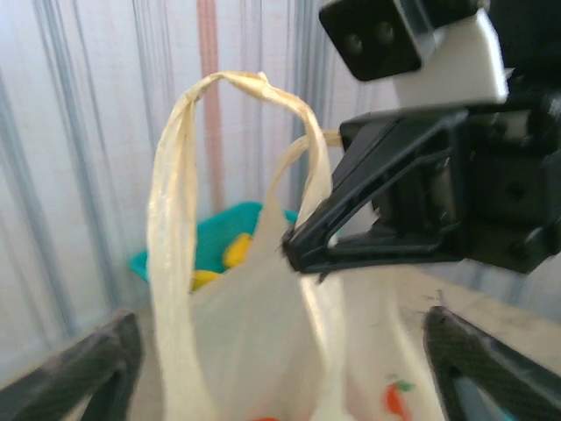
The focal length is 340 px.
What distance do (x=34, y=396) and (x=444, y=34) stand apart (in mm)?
176

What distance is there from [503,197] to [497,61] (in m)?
0.057

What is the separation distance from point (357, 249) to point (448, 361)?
64 millimetres

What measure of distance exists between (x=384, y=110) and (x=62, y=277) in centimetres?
72.7

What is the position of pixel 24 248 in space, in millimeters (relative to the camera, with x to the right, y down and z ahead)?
(-386, 62, 516)

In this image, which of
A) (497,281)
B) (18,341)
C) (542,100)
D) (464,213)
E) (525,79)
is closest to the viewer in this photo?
(542,100)

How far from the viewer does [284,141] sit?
902 mm

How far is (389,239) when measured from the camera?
0.152 metres

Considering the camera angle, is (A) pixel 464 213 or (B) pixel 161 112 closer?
(A) pixel 464 213

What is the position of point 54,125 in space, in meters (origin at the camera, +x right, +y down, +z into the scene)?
(-0.330, -0.122, 0.502)

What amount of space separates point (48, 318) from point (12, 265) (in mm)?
117

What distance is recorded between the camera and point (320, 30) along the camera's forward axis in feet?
2.693

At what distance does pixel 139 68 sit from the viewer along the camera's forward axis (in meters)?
0.571

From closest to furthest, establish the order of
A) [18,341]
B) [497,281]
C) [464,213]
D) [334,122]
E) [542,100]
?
[542,100], [464,213], [18,341], [497,281], [334,122]

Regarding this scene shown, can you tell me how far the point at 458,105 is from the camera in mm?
147

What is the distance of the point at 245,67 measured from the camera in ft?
2.409

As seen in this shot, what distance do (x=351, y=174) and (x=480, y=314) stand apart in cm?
65.2

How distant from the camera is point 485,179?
13.7cm

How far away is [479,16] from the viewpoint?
129 mm

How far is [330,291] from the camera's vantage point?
0.138m

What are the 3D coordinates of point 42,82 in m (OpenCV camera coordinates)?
(-0.331, -0.177, 0.477)

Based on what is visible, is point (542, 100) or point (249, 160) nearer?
point (542, 100)

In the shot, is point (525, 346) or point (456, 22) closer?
point (456, 22)
